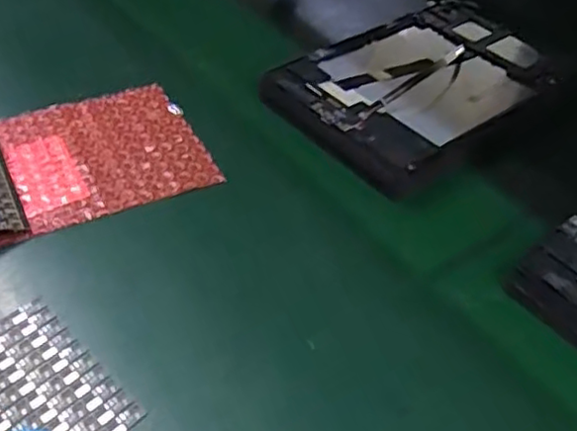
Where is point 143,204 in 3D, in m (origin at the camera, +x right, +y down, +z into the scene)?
(-0.097, -0.008, 0.424)

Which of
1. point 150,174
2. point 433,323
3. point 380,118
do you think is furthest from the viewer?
point 380,118

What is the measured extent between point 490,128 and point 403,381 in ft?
0.743

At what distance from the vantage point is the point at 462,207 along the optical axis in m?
0.463

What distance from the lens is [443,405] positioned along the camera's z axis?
34.3 cm

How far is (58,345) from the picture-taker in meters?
0.342

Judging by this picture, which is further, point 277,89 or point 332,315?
point 277,89

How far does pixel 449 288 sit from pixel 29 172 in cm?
28.7

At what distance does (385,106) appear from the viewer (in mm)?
495

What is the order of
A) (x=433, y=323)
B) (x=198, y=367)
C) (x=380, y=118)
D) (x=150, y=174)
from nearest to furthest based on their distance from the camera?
(x=198, y=367) → (x=433, y=323) → (x=150, y=174) → (x=380, y=118)

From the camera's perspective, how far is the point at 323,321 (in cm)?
37.4

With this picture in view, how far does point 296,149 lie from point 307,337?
0.507 feet

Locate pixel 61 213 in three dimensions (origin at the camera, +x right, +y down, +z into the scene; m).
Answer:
(-0.146, -0.002, 0.408)

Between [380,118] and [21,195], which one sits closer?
[21,195]

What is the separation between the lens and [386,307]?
1.268 feet

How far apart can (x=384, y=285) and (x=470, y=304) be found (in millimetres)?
53

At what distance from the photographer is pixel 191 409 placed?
32.9cm

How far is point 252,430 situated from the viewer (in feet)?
1.066

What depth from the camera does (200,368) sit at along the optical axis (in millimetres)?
346

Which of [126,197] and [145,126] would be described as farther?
[145,126]

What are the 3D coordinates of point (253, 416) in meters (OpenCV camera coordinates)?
(-0.018, 0.103, 0.331)

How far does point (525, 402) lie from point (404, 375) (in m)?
0.063

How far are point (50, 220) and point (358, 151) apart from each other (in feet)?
0.711
